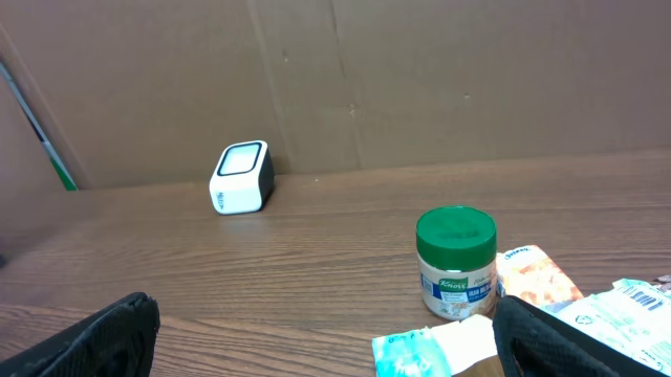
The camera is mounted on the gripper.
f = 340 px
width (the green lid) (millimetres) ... 61
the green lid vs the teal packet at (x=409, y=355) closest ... teal packet
